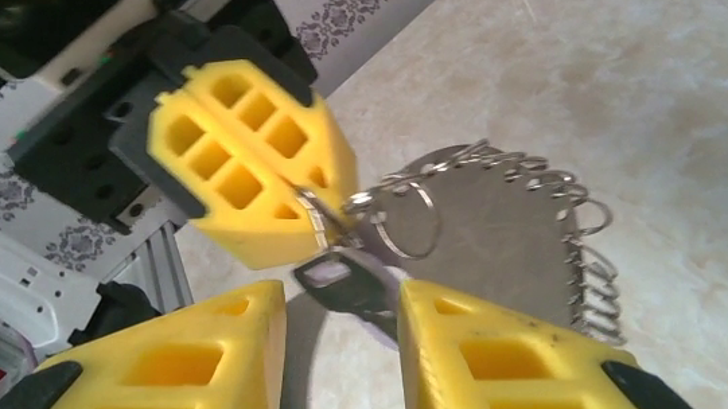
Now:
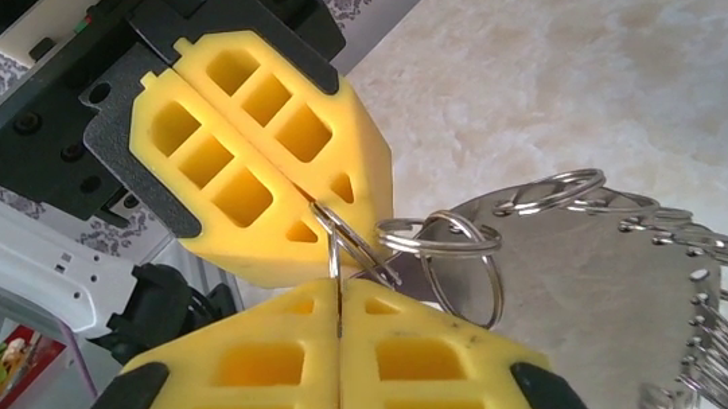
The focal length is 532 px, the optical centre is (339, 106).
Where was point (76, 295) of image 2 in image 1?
[39, 309]
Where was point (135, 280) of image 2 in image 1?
[99, 297]
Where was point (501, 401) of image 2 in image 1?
on the gripper
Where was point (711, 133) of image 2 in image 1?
[633, 177]
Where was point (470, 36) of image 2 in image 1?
[429, 82]
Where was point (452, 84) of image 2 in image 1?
[412, 124]
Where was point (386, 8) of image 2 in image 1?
[352, 51]
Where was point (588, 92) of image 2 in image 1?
[533, 137]
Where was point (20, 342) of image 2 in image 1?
out of view
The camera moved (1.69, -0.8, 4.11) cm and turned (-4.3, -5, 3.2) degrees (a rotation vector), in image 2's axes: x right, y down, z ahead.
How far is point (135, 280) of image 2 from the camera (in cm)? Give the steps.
Same point in image 1: (99, 297)
Lens distortion: small
With the camera's turn undone = (99, 297) rotated by (4.3, 5, -3.2) degrees = (167, 259)
Shift in x = 167 - 135 = 32 px
Pixels from centre = 167 - 339 = -172 px
Depth = (focal length * move right - pixels from centre * move ahead) / shift = (532 * 1.69 - (-172) * 4.11) / 32 = (899.08 - (-706.92)) / 32 = 1606 / 32 = 50.2 cm
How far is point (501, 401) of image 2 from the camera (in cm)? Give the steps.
Same point in image 1: it moves with the camera, so can't triangulate
Estimated depth ≈ 5.7 cm
